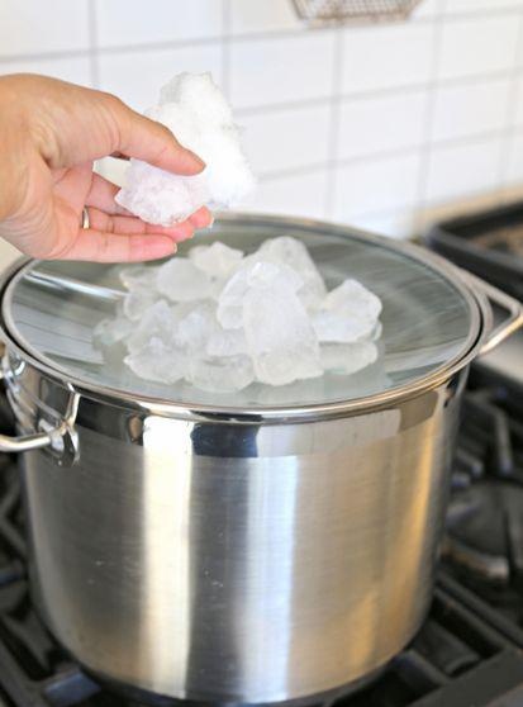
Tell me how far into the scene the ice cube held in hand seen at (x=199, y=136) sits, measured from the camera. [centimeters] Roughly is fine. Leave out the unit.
89
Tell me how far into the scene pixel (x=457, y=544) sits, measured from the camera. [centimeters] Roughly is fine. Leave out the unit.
112
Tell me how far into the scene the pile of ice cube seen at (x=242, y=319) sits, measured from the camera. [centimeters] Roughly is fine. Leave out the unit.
92
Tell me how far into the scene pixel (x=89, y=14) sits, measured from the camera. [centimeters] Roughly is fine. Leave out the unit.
117
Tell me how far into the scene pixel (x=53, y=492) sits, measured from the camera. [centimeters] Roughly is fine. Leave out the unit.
89
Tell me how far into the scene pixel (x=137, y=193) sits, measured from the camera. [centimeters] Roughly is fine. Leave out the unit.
89
